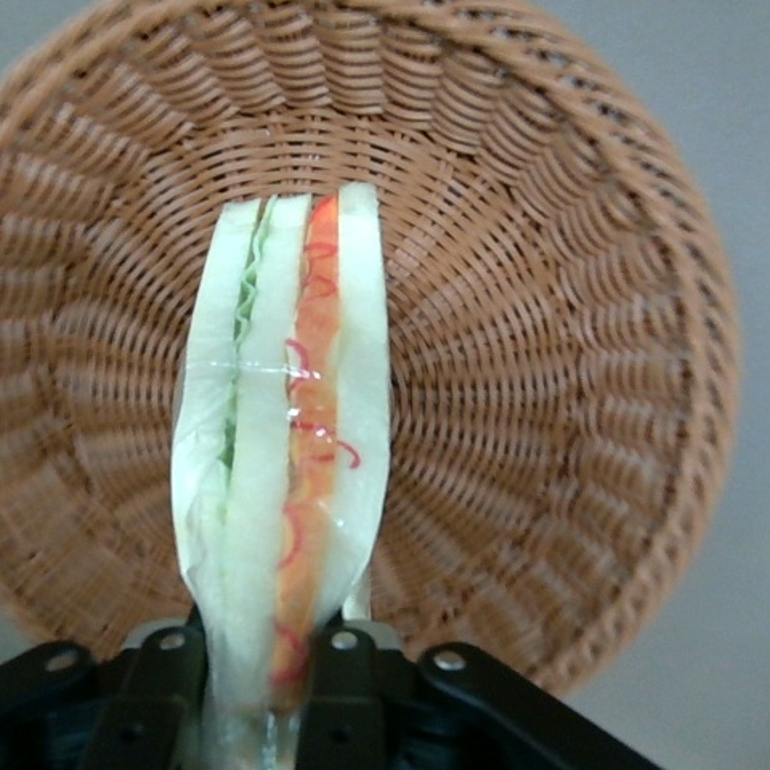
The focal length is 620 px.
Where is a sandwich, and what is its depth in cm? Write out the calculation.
Pixel: (278, 433)
Endpoints: (170, 473), (387, 479)
Size in the image = sqrt((387 - 170)^2 + (479 - 473)^2) = 217 px
True size ≈ 4.8 cm
Depth = focal length * true size / size in the image = 620 * 4.8 / 217 = 13.7 cm
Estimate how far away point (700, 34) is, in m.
0.227
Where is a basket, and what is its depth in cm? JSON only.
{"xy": [575, 321], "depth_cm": 24.2}
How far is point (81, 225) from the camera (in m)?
0.245
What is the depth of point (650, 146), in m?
0.183
